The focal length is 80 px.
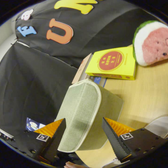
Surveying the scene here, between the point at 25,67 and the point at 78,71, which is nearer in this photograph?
the point at 78,71

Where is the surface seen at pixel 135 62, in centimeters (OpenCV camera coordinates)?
(18.5, -9.1, 21.7)

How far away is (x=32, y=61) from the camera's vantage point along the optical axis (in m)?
0.819

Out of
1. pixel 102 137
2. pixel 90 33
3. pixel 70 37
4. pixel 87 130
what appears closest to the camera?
pixel 87 130

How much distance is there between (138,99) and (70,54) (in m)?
0.760

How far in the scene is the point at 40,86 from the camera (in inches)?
35.07

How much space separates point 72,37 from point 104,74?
49.9 cm

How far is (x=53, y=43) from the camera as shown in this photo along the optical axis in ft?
2.140

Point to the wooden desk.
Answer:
[155,93]

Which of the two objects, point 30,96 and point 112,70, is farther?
point 30,96

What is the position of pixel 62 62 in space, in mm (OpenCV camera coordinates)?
(-286, -319, 912)

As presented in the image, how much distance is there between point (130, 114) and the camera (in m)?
0.181

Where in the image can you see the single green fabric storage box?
(83, 112)

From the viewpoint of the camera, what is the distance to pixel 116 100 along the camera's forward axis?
203 mm

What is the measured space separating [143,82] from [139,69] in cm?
7.0

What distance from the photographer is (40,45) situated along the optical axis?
0.718 metres

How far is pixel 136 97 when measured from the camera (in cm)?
19.5

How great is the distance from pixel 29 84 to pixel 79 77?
81.2 centimetres

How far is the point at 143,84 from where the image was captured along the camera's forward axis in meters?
0.189
